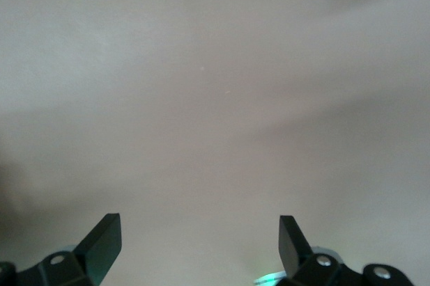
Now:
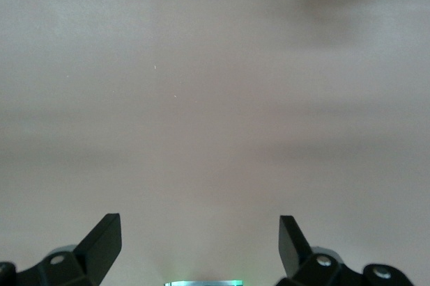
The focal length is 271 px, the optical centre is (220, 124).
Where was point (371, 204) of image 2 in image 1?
out of view
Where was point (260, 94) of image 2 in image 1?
[310, 68]
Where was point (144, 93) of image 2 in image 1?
[197, 96]
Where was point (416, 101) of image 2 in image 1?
out of view
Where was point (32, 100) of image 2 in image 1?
[93, 131]
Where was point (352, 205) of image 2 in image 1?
[428, 157]
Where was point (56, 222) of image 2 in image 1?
[139, 243]
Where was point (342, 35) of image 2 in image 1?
out of view
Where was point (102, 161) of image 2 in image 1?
[171, 173]
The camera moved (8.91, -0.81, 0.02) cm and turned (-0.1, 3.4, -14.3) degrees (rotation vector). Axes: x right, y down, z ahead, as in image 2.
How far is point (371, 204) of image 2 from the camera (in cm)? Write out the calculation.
In image 1: out of view, so can't triangulate
Depth ≈ 61.8 cm
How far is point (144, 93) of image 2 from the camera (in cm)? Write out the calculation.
In image 1: (197, 96)
Lens distortion: small
Corrected for the turn = (197, 96) rotated by (0.1, -3.4, 14.3) degrees = (189, 89)
Disparity in x = 189 − 144 = 45 px
Pixels from centre = 189 − 220 = -31 px
Depth = (focal length × move right − pixels from centre × move ahead) ÷ disparity = (271 × 8.91 − (-31) × 0.02) ÷ 45 = (2414.61 − (-0.62)) ÷ 45 = 2415.23 ÷ 45 = 53.7 cm
